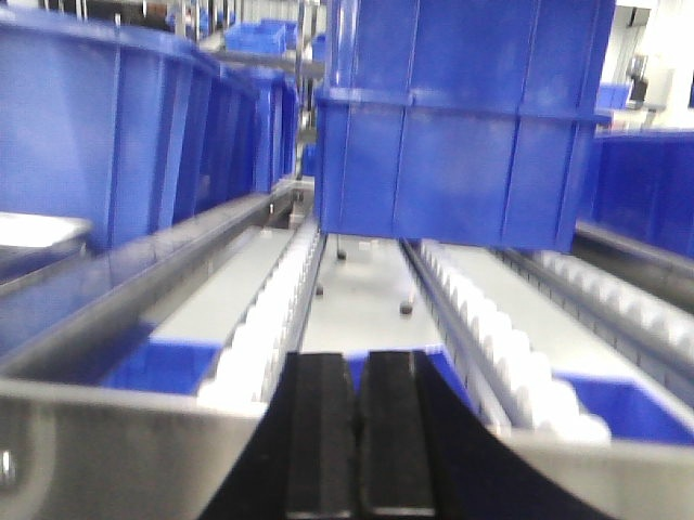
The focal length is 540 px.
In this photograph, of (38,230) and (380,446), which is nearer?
(380,446)

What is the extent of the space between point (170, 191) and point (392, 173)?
29.0 centimetres

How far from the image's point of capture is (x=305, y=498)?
0.070 metres

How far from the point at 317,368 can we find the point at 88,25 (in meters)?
0.370

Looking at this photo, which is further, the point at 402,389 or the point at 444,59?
the point at 444,59

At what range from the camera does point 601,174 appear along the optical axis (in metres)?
0.873

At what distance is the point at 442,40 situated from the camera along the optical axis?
623mm

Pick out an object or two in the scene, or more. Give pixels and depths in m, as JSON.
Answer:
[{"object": "roller lanes", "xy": [271, 313], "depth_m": 0.342}]

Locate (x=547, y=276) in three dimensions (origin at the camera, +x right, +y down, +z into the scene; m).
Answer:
(0.221, 0.038, 0.595)

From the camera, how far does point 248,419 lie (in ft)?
0.578

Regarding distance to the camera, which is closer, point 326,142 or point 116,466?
point 116,466

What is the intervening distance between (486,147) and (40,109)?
0.458 meters

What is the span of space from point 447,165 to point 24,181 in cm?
43.6

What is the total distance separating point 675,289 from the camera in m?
0.561

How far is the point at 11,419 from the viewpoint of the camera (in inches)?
6.74

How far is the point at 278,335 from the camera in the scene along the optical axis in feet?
1.026

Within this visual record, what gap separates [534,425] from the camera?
0.254 metres

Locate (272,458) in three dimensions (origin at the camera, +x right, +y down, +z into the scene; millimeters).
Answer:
(-11, 32, 79)
